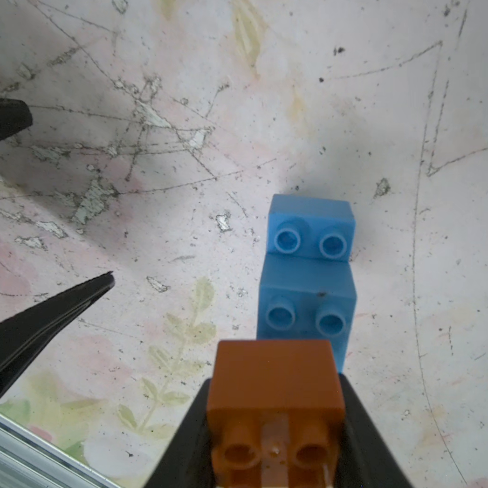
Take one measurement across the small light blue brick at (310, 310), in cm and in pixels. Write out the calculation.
Physical size ≈ 3.1 cm
Edges: (259, 300), (352, 318)
Size in pixels = √((352 − 259)² + (318 − 300)²) = 95 px
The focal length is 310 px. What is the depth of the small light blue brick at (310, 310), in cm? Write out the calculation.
Distance = focal length × physical size ÷ size in pixels = 310 × 3.1 ÷ 95 = 10.1 cm
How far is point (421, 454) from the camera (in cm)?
23.4
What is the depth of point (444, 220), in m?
0.17
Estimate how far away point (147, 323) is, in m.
0.21
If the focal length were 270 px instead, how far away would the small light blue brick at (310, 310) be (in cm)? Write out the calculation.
Distance = focal length × physical size ÷ size in pixels = 270 × 3.1 ÷ 95 = 8.8 cm
